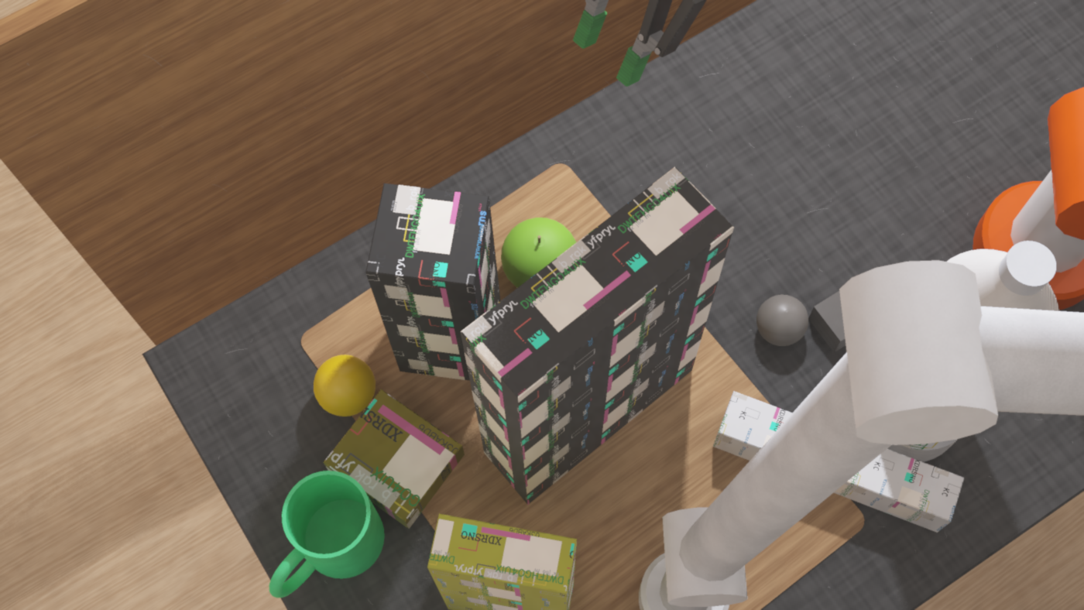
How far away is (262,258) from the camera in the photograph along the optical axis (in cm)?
145.2

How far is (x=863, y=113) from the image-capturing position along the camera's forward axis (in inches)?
47.61

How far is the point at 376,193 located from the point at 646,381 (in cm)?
55.4

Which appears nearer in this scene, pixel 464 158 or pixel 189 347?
pixel 189 347

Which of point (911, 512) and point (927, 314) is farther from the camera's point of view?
point (911, 512)

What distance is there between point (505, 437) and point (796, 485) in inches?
13.68

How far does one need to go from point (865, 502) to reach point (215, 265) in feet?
2.355

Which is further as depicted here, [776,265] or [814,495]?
[776,265]

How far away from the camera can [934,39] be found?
1237 mm

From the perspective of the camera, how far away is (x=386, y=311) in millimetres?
990

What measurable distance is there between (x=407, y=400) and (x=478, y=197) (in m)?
0.242

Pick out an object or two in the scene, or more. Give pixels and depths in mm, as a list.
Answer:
- box (432, 274): 920 mm

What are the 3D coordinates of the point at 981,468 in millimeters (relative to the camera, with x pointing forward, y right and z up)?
(1088, 358, -133)

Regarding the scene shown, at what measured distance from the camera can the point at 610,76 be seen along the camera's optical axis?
157.4 cm

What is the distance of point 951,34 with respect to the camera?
1238 mm

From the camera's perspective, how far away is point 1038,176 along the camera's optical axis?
3.885 feet

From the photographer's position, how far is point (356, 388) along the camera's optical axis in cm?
107.1

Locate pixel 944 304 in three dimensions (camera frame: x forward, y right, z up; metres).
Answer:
(0.492, 0.148, 0.000)
